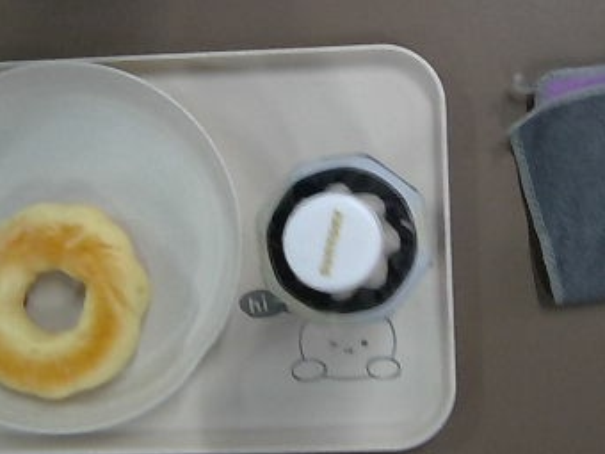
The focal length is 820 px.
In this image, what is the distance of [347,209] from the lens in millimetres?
328

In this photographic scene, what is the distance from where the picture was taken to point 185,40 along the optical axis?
0.475 meters

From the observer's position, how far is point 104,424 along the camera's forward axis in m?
0.467

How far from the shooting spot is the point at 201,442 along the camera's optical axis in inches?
18.40

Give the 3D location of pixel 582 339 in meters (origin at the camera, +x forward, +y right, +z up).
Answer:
(0.448, 0.154, -0.062)

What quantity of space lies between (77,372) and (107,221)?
0.082 metres

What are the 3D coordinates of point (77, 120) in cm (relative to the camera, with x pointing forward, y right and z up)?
(47.4, -12.8, 6.1)

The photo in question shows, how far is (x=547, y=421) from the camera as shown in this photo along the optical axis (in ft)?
1.473

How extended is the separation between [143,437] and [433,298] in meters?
0.180

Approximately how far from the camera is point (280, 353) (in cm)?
46.5

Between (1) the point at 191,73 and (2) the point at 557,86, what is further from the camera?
(1) the point at 191,73

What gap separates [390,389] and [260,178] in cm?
13.8

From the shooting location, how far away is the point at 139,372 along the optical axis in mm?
468

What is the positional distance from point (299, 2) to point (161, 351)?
0.698 feet

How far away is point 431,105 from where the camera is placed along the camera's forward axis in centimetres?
45.7

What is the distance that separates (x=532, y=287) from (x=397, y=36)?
0.525 ft

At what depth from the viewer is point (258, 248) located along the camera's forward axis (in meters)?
0.468

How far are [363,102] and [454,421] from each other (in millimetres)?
184

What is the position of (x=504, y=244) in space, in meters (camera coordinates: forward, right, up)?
(0.454, 0.112, -0.010)
